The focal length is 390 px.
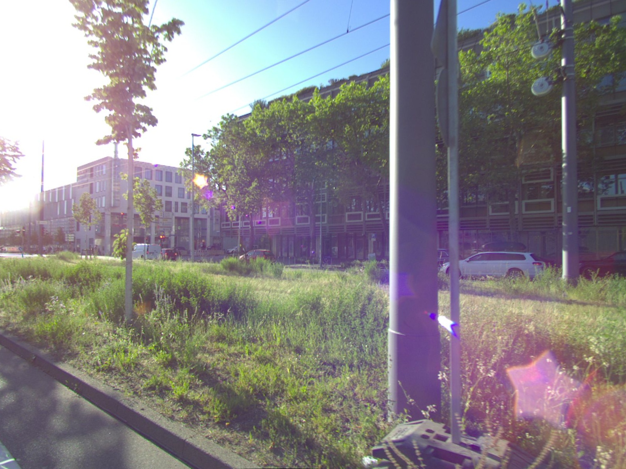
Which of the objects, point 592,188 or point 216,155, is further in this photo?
point 216,155

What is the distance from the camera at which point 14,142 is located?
1261 cm

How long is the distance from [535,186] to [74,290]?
36.0 meters

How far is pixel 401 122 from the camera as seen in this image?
299 cm

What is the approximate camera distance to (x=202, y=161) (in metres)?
45.7

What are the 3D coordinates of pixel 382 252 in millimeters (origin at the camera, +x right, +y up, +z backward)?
(8126, -2089, -46666)

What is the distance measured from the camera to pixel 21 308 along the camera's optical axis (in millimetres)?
7329

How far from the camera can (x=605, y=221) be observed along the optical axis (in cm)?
3172

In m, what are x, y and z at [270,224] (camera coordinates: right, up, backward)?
(-5.86, 1.28, -53.42)

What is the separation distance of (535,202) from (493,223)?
362 cm

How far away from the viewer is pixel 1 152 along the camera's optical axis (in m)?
11.8

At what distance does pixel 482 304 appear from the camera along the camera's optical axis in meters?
8.29

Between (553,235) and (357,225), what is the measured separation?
59.1 ft

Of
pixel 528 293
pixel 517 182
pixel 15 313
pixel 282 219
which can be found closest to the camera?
pixel 15 313

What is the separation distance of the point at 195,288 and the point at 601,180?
3554cm

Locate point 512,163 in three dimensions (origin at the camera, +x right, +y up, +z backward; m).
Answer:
(15.18, 5.29, -31.12)

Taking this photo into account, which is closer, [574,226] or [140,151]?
[140,151]

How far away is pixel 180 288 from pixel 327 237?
146 feet

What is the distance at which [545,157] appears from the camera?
29.4 m

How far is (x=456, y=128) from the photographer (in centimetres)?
211

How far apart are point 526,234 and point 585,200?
16.0 feet

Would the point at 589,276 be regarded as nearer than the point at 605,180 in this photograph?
Yes

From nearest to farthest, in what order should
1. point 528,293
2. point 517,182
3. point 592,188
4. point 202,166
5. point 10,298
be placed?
point 10,298 → point 528,293 → point 517,182 → point 592,188 → point 202,166
